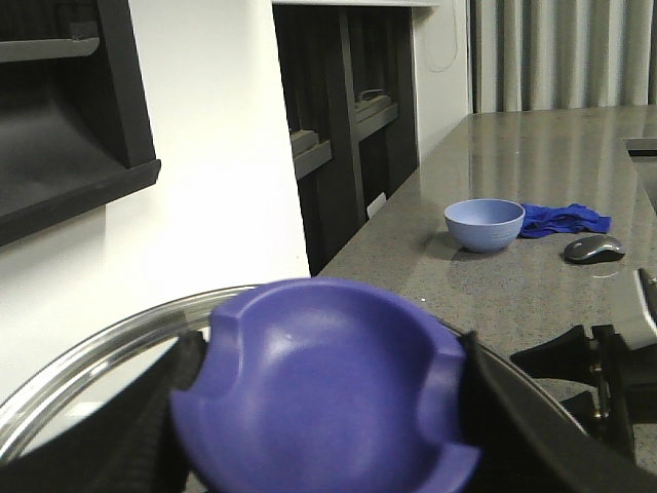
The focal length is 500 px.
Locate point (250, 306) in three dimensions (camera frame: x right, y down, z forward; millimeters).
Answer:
(-16, 17, 103)

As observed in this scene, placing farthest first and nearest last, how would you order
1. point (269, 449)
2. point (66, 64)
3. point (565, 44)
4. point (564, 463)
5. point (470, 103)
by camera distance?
1. point (470, 103)
2. point (565, 44)
3. point (66, 64)
4. point (269, 449)
5. point (564, 463)

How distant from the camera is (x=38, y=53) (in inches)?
13.89

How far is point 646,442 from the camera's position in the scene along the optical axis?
503mm

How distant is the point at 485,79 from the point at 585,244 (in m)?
1.583

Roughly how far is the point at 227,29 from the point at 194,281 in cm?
32.5

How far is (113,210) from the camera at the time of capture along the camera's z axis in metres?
0.505

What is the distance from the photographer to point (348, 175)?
168.8 centimetres

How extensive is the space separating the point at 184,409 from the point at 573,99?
93.62 inches

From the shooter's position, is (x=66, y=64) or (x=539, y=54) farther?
(x=539, y=54)

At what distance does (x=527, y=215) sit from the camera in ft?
3.348

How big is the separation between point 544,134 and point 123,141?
1.658 m

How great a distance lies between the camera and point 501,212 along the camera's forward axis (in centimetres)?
96.1

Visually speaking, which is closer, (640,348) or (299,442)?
(299,442)

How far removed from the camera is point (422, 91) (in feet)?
7.611

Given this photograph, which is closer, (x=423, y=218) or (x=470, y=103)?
(x=423, y=218)

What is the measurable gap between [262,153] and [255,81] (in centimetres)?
10.2

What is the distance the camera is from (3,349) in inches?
16.37

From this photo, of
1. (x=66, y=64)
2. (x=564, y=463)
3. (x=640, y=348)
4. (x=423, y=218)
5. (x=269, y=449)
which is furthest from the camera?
(x=423, y=218)

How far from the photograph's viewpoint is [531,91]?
2204 mm

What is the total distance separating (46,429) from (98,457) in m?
0.122

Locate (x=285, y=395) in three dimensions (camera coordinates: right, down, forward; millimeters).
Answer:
(-8, 33, 96)

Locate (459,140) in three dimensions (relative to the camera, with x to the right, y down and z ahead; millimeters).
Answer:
(482, -309, 1868)
